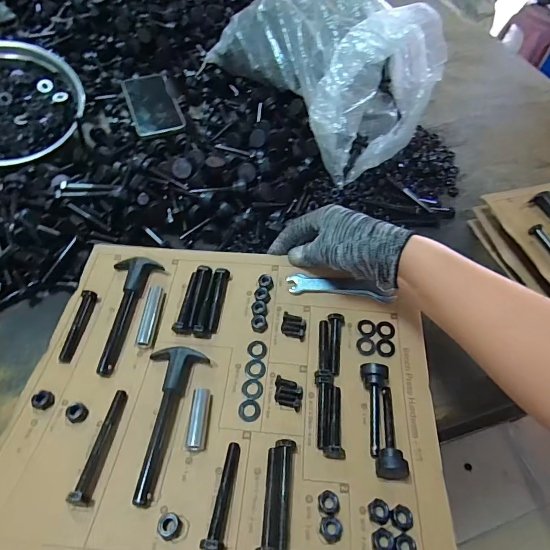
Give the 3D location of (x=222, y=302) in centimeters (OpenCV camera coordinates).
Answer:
(-5.7, 2.9, 42.2)

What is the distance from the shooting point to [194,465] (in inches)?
12.91

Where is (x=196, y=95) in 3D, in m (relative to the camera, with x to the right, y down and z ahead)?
(-0.147, -0.337, 0.719)

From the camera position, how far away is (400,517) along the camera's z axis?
303mm

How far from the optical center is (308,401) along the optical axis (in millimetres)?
365

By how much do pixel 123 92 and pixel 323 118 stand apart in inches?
14.37

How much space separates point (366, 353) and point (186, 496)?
0.205m

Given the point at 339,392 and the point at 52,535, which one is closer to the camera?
the point at 52,535

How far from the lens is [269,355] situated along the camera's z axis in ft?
1.280

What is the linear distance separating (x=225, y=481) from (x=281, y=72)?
0.554m

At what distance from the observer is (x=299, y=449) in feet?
1.109

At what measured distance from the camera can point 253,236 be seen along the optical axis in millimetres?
531

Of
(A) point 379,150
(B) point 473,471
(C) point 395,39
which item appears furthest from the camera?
(B) point 473,471

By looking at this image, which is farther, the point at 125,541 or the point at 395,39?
the point at 395,39

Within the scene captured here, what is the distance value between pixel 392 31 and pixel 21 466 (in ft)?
2.109

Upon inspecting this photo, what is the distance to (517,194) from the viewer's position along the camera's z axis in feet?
1.796

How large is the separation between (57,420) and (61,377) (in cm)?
4.1

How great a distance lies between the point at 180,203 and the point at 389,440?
38.5 cm

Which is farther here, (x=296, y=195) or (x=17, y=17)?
(x=17, y=17)

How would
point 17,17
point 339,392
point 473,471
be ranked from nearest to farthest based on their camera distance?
point 339,392
point 17,17
point 473,471

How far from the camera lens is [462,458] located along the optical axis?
3.497ft

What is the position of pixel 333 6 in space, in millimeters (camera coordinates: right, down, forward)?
(87, -401, 564)

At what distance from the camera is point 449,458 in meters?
1.076
